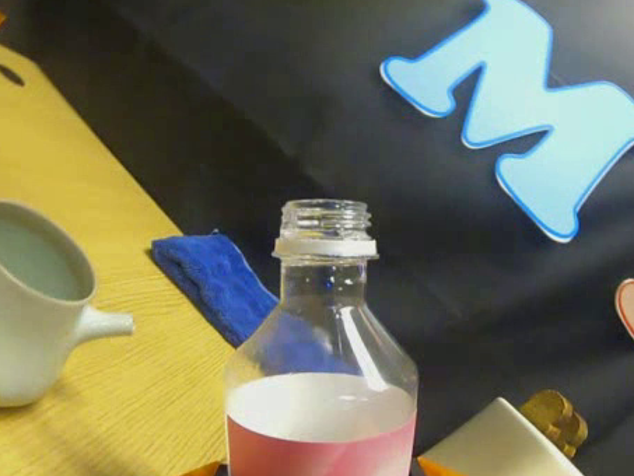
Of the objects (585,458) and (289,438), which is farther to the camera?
(585,458)

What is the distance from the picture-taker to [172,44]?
2.021ft

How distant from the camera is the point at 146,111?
620 mm

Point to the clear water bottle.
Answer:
(323, 419)

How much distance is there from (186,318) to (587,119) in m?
0.633

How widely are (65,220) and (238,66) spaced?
15.11 inches

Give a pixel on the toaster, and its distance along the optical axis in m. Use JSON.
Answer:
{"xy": [515, 461], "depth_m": 0.344}

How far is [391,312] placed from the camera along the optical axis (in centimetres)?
58.7

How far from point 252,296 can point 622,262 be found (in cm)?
54.2

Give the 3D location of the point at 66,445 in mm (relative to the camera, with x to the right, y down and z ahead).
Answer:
(-106, 96, 146)

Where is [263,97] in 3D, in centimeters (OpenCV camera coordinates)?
(-7.5, -22.9, 60.7)

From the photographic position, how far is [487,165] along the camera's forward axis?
1.905 feet

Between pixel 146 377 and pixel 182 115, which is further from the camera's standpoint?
pixel 182 115

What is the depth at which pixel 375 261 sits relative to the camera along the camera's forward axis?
23.24 inches

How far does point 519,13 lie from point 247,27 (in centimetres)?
43.4

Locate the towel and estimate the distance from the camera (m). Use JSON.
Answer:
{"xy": [217, 280], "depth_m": 0.469}

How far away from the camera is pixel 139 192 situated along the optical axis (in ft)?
1.974

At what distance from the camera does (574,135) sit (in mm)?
572

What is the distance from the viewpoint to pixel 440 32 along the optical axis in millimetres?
590

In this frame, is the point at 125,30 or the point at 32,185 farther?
the point at 125,30
